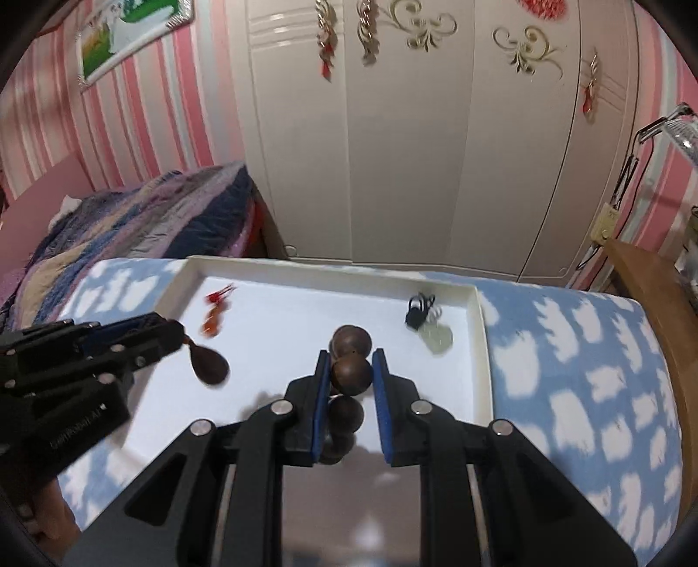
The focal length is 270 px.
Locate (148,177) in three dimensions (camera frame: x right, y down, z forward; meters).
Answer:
(-1.564, -0.845, 1.527)

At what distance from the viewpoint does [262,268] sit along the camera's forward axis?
27.7 cm

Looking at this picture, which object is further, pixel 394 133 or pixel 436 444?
pixel 394 133

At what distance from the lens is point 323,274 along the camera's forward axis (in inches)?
10.53

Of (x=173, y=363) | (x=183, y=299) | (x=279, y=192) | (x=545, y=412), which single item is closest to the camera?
(x=545, y=412)

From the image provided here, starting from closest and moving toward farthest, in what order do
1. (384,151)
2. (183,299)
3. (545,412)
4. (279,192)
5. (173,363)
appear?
(545,412)
(173,363)
(183,299)
(384,151)
(279,192)

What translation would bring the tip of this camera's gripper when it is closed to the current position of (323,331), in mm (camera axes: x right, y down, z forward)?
(-27, 6, 121)

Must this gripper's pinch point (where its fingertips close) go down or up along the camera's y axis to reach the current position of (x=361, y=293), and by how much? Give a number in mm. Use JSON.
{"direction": "up", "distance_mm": 29}

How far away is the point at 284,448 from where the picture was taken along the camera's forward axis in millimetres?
67

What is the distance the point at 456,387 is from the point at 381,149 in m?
0.818

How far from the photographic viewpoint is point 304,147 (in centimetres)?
83.6

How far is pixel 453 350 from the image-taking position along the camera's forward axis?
0.759 feet

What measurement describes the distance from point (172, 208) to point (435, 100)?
1.067 m

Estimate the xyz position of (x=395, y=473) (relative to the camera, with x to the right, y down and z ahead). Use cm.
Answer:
(3.4, 13.9, 16.1)

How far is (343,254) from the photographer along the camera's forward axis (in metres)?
1.159

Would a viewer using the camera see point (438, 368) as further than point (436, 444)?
Yes

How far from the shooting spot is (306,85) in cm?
67.1

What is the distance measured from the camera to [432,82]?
622 millimetres

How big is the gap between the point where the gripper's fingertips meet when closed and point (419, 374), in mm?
114

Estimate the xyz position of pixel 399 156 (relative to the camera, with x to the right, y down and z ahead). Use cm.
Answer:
(16.9, -44.1, 82.8)

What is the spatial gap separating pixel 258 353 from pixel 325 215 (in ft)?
2.842

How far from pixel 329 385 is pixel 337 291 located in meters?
0.179

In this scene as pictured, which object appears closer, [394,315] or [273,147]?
[394,315]

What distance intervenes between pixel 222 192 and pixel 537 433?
3.653 ft

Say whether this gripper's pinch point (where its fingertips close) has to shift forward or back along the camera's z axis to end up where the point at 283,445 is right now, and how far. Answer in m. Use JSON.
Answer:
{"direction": "back", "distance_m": 0.062}

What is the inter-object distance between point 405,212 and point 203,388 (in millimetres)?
928

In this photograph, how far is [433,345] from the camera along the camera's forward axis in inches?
9.12
